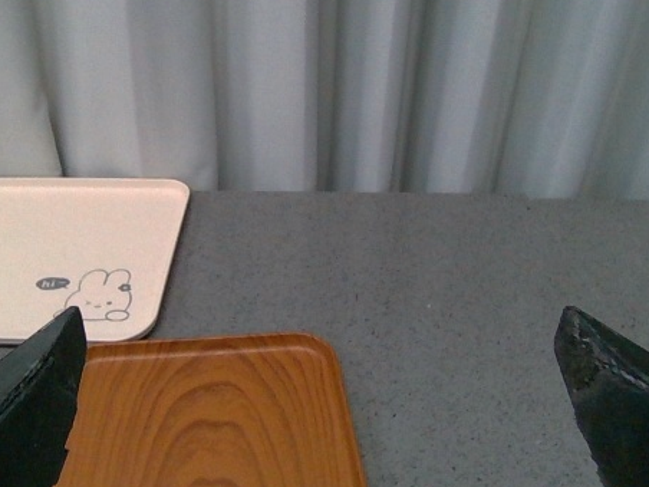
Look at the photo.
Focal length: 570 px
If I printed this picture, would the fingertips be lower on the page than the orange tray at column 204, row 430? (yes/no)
no
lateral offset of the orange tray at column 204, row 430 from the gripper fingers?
5.0 cm to the left
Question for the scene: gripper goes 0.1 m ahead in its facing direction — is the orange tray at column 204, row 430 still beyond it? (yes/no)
yes
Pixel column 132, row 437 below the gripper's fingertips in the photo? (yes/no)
yes
